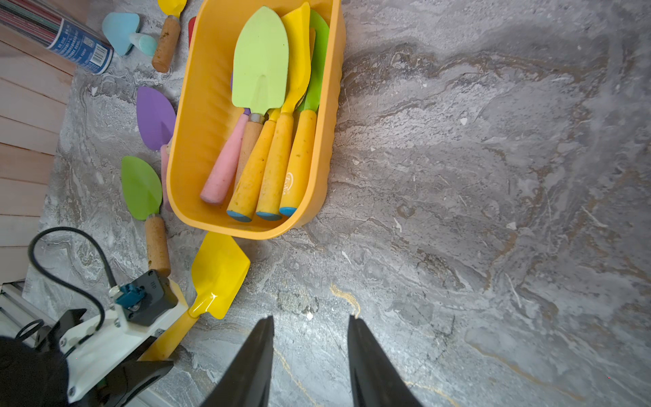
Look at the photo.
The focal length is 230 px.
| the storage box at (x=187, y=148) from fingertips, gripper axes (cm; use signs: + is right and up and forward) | -13, 3, 17 |
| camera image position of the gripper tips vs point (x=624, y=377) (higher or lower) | higher |
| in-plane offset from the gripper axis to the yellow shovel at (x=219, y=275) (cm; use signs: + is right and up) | -10, -9 |
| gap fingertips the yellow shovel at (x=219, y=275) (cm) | 18 |
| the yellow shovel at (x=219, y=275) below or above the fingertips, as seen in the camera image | above |
